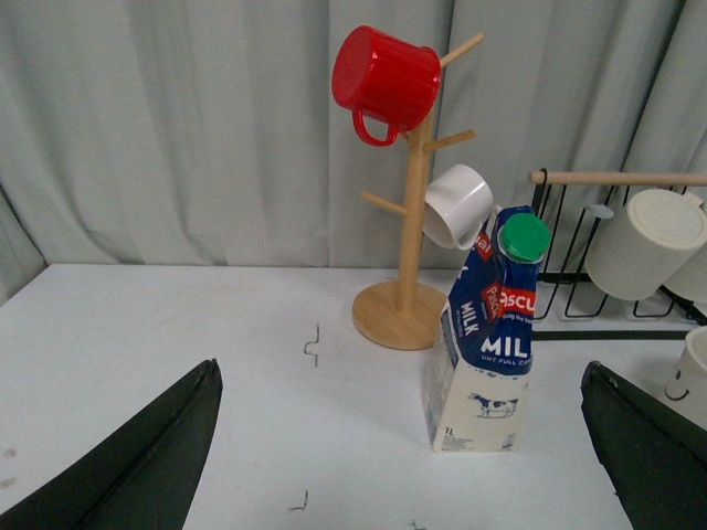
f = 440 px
Question: Give the horizontal offset in the image from the fingertips to the milk carton at x=477, y=378. Answer in cm. A rough figure will do.
Answer: right 8

Question: Tell me the sideways offset of the small white mug at x=683, y=394 relative to the end effector. Answer in cm. A rough figure will do.
Answer: right 27

Question: Is the cup at x=460, y=198 located on the left relative to the gripper in this image? Write 1 for yes and 0 for no.
Answer: 0

Question: distance from camera to the cup at x=460, y=198? Answer in cm. A rough figure will do. Number only.
Answer: 46

Question: fingers to the red mug at x=387, y=77 how far
Answer in cm. A rough figure will do. Number only.
Answer: 29

Question: How far does the hand need to go straight ahead to be even with the small white mug at x=683, y=394? Answer in cm. A rough figure will do. Number only.
Answer: 19

